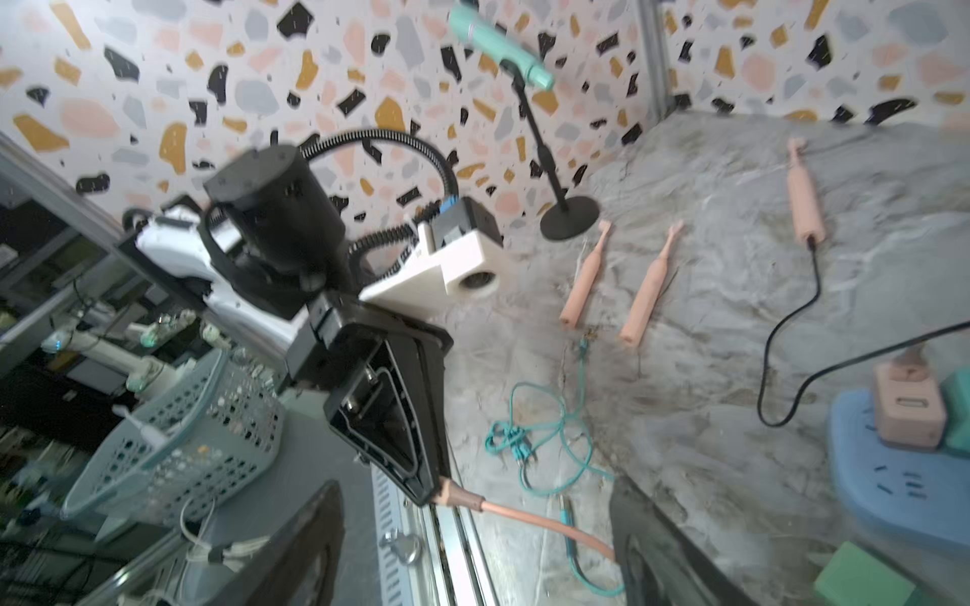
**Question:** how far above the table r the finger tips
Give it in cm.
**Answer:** 28.8

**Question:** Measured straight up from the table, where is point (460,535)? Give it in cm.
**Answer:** 0.0

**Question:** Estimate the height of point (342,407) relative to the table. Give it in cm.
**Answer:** 26.3

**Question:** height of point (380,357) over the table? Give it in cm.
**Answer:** 27.3

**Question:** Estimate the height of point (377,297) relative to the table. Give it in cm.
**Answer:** 28.9

